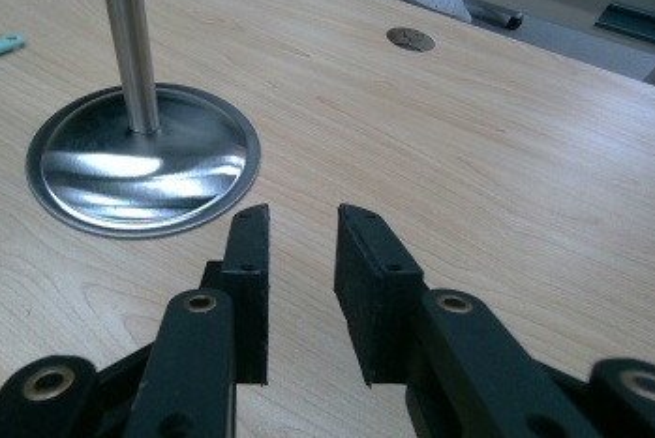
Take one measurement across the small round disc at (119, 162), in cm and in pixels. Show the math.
Real size ≈ 14.1 cm
Edge pixels: (26, 167), (257, 156)
Apparent size = √((257 − 26)² + (167 − 156)²) = 231 px
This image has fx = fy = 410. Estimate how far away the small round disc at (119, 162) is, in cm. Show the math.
Depth = focal length × real size ÷ apparent size = 410 × 14.1 ÷ 231 = 25.0 cm
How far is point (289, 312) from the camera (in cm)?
20.4
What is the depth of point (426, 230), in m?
0.25
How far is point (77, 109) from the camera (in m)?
0.28
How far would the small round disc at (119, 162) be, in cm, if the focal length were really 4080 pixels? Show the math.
Depth = focal length × real size ÷ apparent size = 4080 × 14.1 ÷ 231 = 249.0 cm
